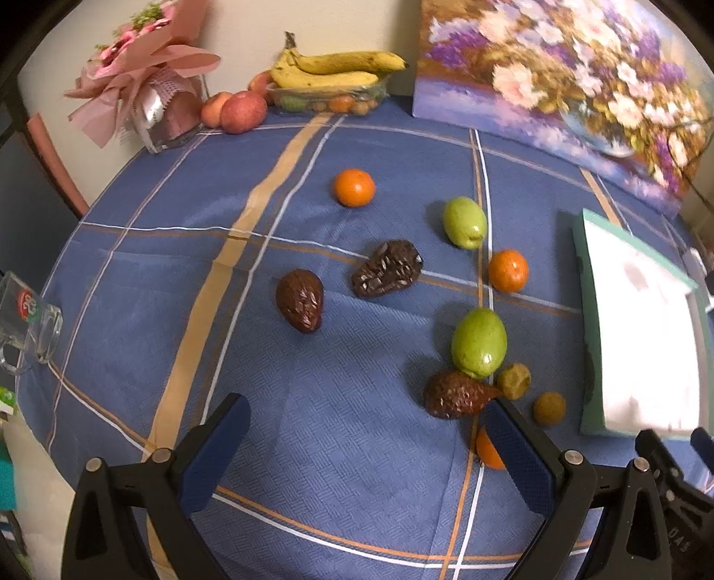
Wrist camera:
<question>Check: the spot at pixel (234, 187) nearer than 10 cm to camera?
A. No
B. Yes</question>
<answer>A</answer>
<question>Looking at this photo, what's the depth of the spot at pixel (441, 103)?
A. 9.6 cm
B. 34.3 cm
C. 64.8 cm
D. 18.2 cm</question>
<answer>B</answer>
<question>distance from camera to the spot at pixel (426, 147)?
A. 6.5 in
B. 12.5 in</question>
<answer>B</answer>
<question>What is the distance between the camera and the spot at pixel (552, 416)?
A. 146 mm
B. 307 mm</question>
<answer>A</answer>
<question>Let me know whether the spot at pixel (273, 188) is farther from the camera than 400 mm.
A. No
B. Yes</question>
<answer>A</answer>
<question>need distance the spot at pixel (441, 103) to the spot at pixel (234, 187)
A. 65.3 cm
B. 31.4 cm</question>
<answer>B</answer>
